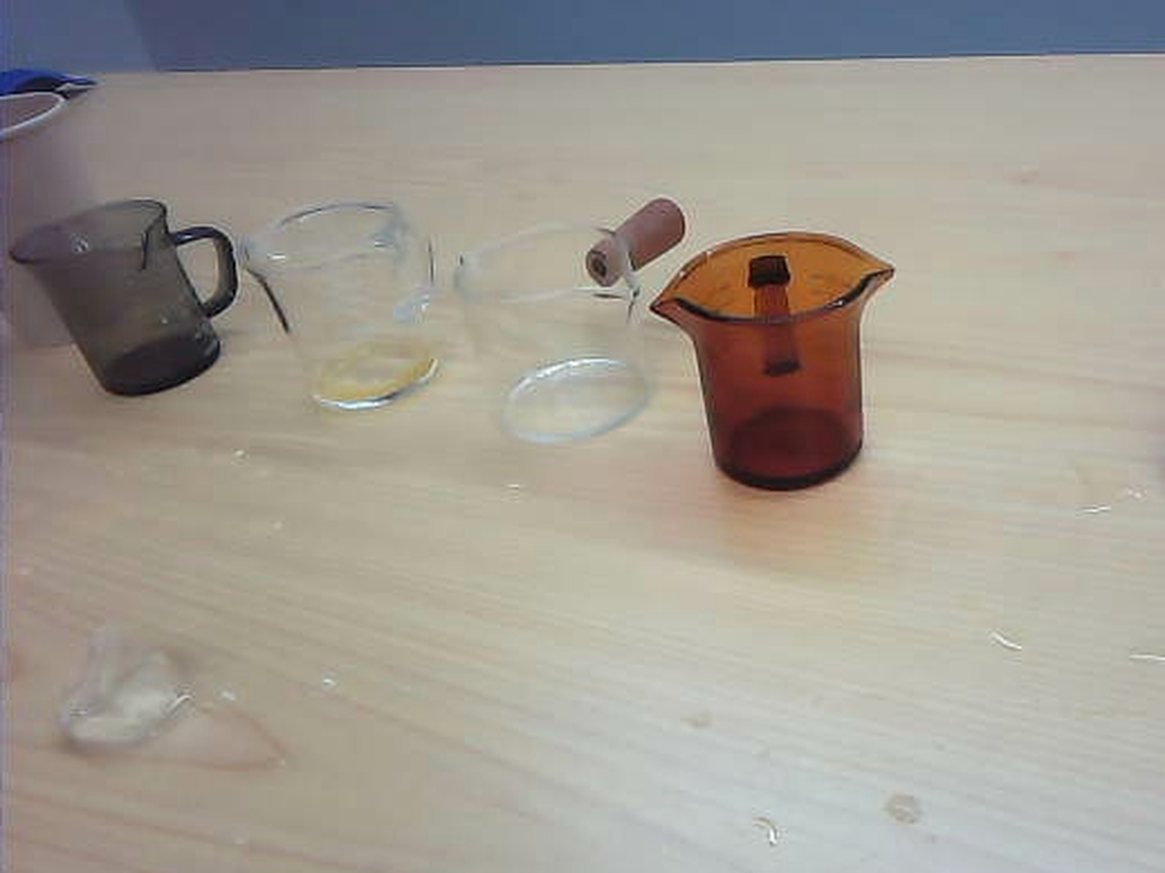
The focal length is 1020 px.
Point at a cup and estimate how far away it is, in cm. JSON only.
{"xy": [104, 263], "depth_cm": 38.8}
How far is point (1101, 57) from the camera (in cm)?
60.1
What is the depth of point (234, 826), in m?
0.246
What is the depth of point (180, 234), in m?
0.432
